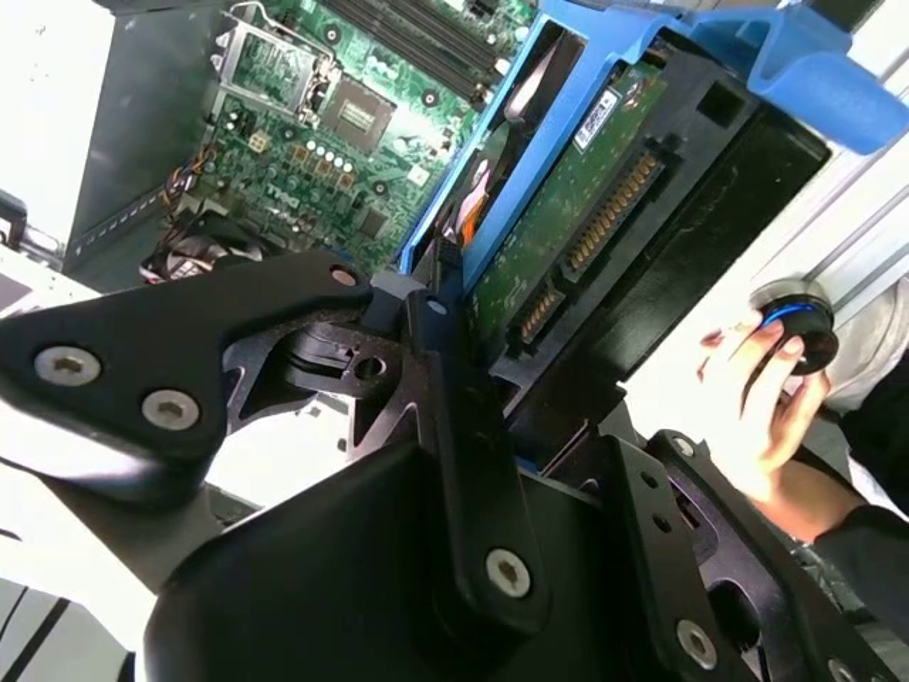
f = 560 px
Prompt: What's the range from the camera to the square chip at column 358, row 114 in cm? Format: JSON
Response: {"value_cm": 39.1}

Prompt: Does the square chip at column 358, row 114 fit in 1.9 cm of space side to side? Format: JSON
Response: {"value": false}

